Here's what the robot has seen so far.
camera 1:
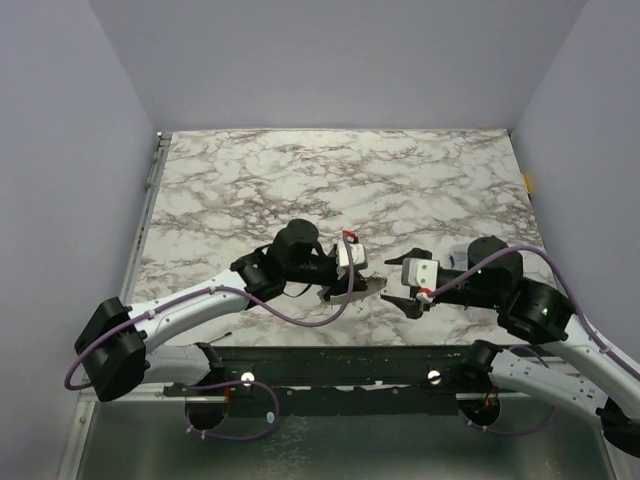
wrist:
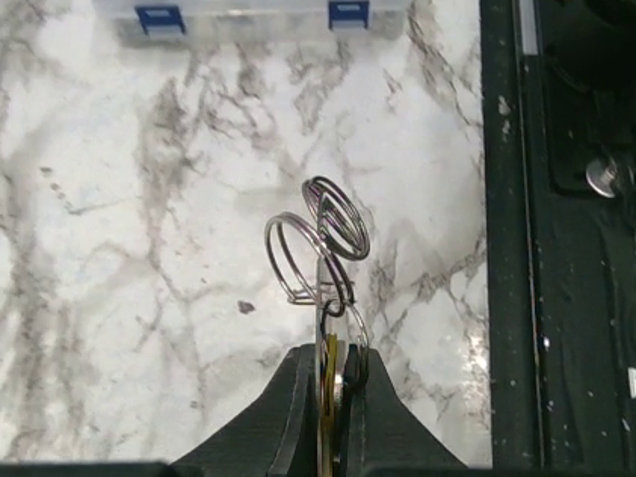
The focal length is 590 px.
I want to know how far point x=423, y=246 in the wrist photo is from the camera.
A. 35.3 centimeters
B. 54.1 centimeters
A.
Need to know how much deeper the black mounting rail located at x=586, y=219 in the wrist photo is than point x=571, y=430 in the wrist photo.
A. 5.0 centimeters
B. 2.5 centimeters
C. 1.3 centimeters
A.
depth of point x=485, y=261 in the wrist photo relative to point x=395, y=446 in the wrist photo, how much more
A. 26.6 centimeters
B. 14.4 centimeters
A.
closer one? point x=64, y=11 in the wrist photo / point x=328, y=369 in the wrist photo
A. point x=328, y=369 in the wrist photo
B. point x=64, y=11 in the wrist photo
A.
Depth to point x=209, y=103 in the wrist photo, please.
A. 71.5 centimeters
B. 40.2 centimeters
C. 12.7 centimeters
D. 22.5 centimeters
B.
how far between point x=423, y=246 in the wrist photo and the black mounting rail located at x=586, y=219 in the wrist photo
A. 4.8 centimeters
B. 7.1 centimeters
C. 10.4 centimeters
C.
